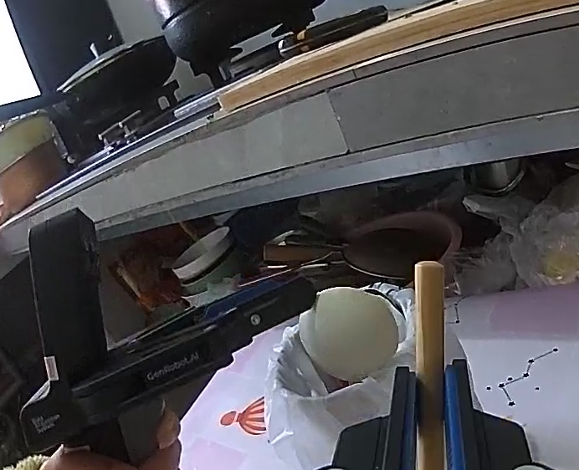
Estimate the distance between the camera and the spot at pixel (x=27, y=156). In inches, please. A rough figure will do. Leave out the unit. 44
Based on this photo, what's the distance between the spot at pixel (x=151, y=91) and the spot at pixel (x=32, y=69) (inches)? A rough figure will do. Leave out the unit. 18
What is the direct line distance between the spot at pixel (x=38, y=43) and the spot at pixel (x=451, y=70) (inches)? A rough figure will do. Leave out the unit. 49
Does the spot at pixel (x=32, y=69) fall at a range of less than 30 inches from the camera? no
